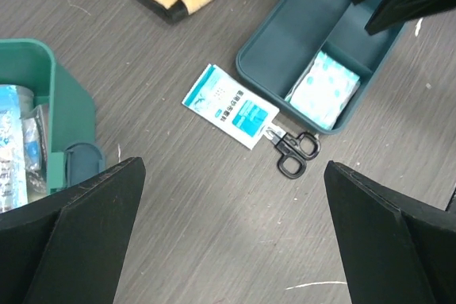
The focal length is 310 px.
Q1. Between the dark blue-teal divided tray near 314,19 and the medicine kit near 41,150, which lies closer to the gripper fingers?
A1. the medicine kit

